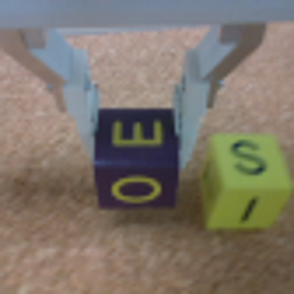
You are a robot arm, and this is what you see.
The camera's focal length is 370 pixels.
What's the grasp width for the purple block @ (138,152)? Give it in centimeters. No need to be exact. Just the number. 4
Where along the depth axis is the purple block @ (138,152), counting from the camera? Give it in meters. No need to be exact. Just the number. 0.16
